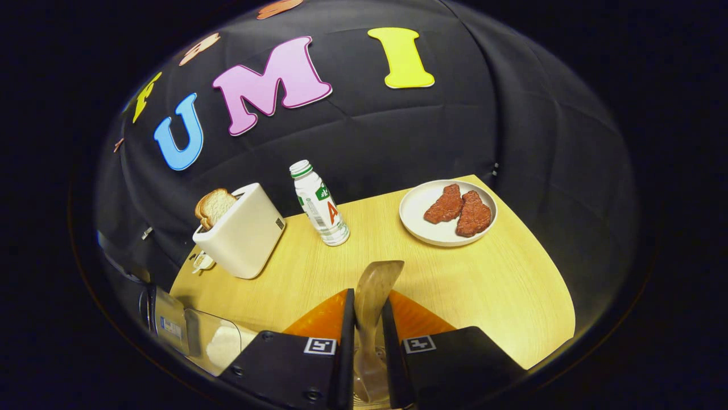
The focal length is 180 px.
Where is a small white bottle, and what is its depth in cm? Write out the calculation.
Position in the image: (319, 201)
Edge pixels: (304, 211), (332, 196)
Span in pixels = √((332 - 304)² + (211 - 196)²) = 32 px
Physical span ≈ 6.1 cm
Depth = focal length · physical span / span in pixels = 180 · 6.1 / 32 = 34.3 cm
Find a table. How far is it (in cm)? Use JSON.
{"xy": [484, 285], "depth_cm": 20.4}
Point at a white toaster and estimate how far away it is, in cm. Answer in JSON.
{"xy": [242, 234], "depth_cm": 32.5}
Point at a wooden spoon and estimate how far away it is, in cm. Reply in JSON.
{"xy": [377, 282], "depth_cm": 10.8}
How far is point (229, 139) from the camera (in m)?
0.428
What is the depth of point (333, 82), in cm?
38.9
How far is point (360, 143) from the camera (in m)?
0.510
